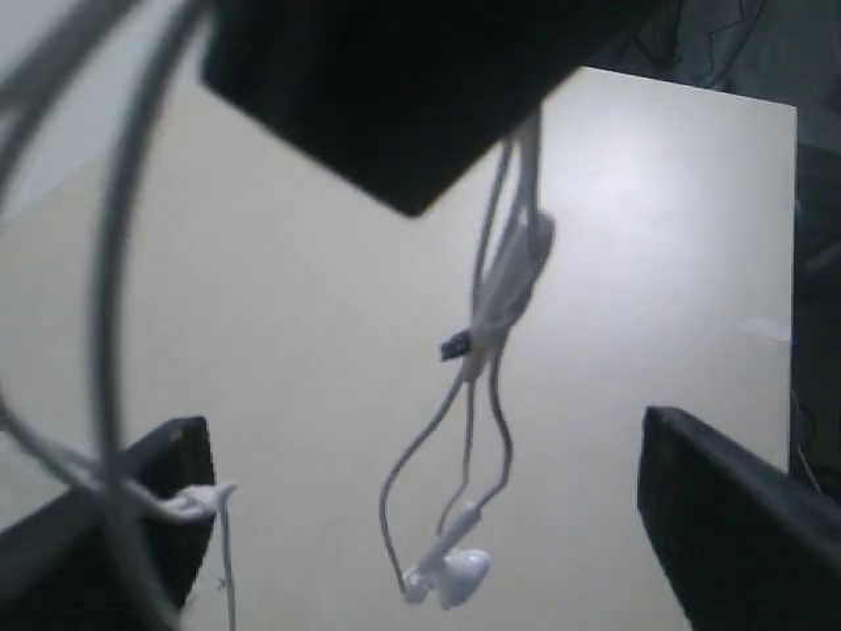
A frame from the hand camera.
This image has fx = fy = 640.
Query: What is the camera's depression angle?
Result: 48 deg.
